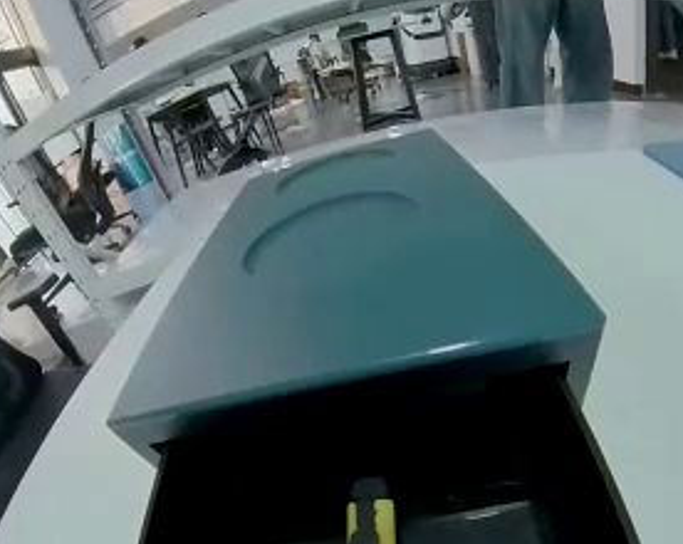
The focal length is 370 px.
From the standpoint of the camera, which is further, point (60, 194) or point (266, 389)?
point (60, 194)

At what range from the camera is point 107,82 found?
0.602 meters

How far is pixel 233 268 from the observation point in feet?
0.542

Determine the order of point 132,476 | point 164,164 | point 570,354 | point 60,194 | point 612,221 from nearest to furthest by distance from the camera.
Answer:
point 570,354
point 132,476
point 612,221
point 164,164
point 60,194

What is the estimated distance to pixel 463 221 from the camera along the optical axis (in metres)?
0.142

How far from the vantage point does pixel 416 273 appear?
0.397 feet

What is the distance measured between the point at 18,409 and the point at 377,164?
125.2 centimetres

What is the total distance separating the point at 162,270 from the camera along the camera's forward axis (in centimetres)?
80.6

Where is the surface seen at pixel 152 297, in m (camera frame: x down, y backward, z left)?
(0.019, -0.350, 0.185)

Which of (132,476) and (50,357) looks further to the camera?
(50,357)

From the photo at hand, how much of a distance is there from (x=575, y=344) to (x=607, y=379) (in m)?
0.084

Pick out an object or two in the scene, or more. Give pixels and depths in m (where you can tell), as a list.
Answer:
- open drawer [315,466]
- teal lid [352,283]: 0.127 m

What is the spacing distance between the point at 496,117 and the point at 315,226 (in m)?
1.113

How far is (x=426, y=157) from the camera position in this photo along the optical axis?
224mm

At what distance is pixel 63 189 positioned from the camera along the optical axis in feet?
8.069

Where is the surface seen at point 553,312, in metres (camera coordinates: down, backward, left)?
(0.008, -0.089, -0.055)

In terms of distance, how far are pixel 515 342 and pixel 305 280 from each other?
0.078m

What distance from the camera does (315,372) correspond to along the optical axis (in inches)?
3.75
